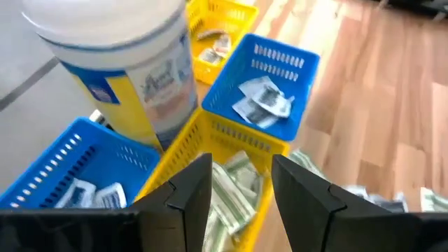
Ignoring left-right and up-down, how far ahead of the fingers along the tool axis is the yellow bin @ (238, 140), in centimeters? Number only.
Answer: 15.5
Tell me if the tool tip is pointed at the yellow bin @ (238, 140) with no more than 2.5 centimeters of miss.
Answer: No
